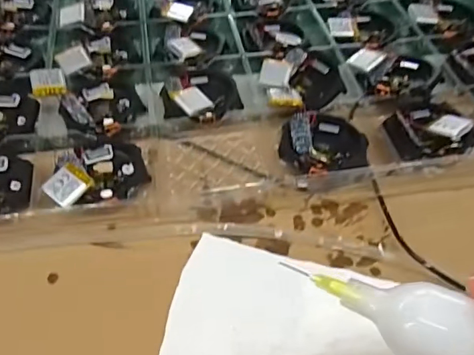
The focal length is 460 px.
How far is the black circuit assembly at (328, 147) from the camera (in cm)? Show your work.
Edge pixels: (278, 142), (368, 143)
Real span ≈ 5.7 cm
Span in pixels = √((368 − 278)² + (143 − 142)²) = 90 px
Distance from the camera = focal length × real span ÷ span in pixels = 460 × 5.7 ÷ 90 = 29.1 cm
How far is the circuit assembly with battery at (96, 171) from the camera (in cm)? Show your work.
Edge pixels: (41, 188), (149, 173)
Real span ≈ 6.6 cm
Span in pixels = √((149 − 41)² + (188 − 173)²) = 109 px
Distance from the camera = focal length × real span ÷ span in pixels = 460 × 6.6 ÷ 109 = 27.9 cm
